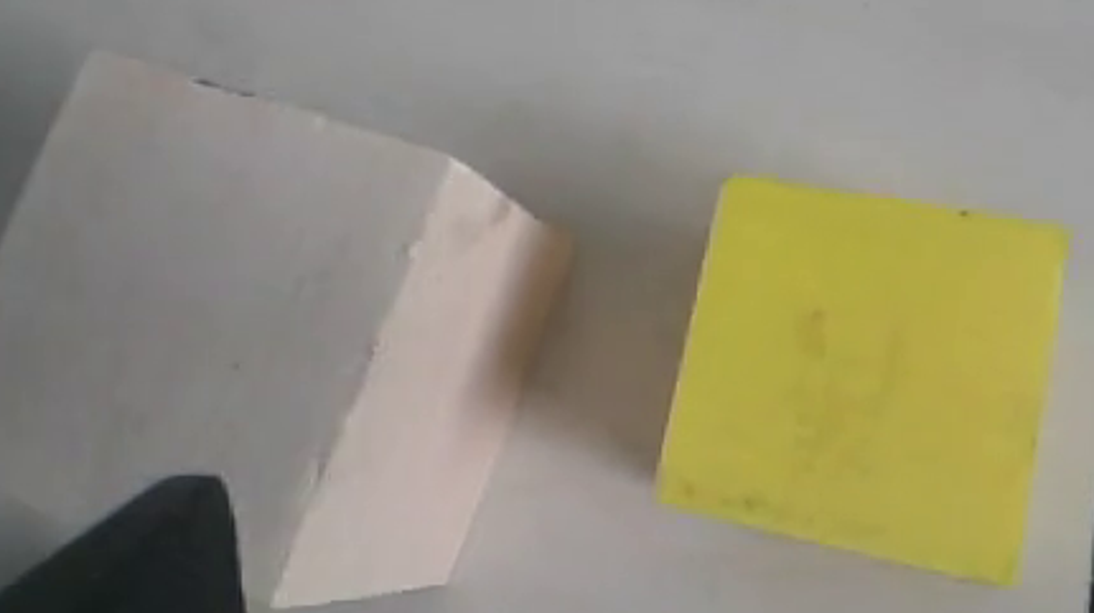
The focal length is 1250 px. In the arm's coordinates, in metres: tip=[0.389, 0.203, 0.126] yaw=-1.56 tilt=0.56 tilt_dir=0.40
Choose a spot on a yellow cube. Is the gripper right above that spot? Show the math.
Yellow cube: at (868, 349)
Where the gripper would land: (777, 501)
Error right in the picture ≈ 0.015 m
Error up in the picture ≈ 0.025 m
Picture right, in the arm's axes = (cos(yaw), sin(yaw)) = (cos(-1.56), sin(-1.56)) = (0.011, -1.000)
Picture up, in the arm's axes = (-sin(yaw), cos(yaw)) = (1.000, 0.011)
Move = error right × picture right + error up × picture up = 0.015 × (0.011, -1.000) + 0.025 × (1.000, 0.011) = (0.025, -0.015) m
Goal = tip + move = (0.389, 0.203) + (0.025, -0.015) = (0.414, 0.188) m
Length of the move = √(0.025² + (-0.015)²) = 0.029 m
Lined up (within 0.02 m)? 0.029 ≥ 0.02, so no
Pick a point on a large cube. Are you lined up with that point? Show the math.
Large cube: at (268, 296)
Where the gripper would land: (777, 501)
Error right in the picture ≈ -0.085 m
Error up in the picture ≈ 0.032 m
Picture right, in the arm's axes = (cos(yaw), sin(yaw)) = (cos(-1.56), sin(-1.56)) = (0.011, -1.000)
Picture up, in the arm's axes = (-sin(yaw), cos(yaw)) = (1.000, 0.011)
Move = error right × picture right + error up × picture up = -0.085 × (0.011, -1.000) + 0.032 × (1.000, 0.011) = (0.031, 0.085) m
Goal = tip + move = (0.389, 0.203) + (0.031, 0.085) = (0.420, 0.288) m
Length of the move = √(0.031² + 0.085²) = 0.090 m
Lined up (within 0.02 m)? 0.090 ≥ 0.02, so no
